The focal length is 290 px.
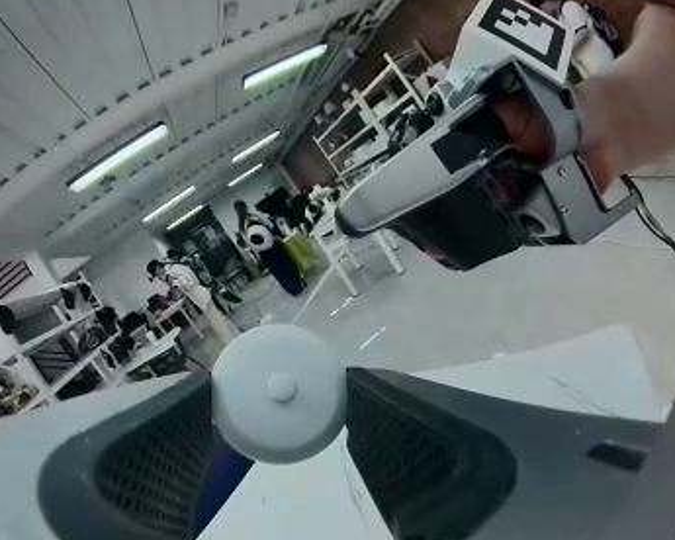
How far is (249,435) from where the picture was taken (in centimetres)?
8.7

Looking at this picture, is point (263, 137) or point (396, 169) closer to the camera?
point (396, 169)

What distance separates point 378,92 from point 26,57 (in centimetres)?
443.1

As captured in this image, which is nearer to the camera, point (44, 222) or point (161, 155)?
point (44, 222)

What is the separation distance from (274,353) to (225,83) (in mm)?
4050

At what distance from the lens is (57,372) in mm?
4313

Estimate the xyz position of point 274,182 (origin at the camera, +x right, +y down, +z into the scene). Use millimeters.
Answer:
(-1136, -1617, 5225)

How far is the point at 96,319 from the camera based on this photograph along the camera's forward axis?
10.340 feet

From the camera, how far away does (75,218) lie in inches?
129.46

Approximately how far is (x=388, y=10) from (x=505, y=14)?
425.0 cm

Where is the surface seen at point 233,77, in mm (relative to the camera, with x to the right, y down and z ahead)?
(-1232, -2428, 3066)

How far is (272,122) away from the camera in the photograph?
15.472 ft

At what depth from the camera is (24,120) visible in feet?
4.132

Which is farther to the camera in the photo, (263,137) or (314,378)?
(263,137)

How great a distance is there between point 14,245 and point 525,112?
15.407 ft

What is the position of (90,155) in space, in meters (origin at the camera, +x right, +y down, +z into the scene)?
(-2.652, -1.204, 2.348)

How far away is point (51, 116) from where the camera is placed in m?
1.473

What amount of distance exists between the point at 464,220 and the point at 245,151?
5.173m

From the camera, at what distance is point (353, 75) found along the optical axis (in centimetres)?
458.2

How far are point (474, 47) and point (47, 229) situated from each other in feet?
16.850

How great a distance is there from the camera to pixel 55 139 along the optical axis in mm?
1737

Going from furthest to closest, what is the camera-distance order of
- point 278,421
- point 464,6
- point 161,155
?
point 161,155 → point 464,6 → point 278,421

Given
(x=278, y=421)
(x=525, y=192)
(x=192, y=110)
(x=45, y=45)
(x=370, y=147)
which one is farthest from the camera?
(x=370, y=147)
